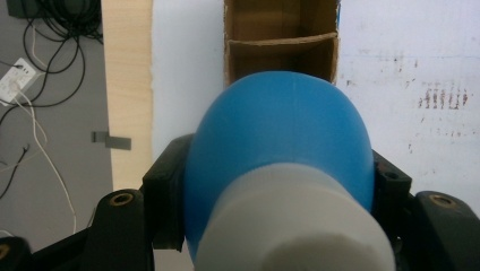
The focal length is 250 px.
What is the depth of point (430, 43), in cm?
36.2
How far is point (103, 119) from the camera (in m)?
1.10
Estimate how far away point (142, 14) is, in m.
0.38
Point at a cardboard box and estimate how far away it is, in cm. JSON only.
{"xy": [281, 31], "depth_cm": 35.7}
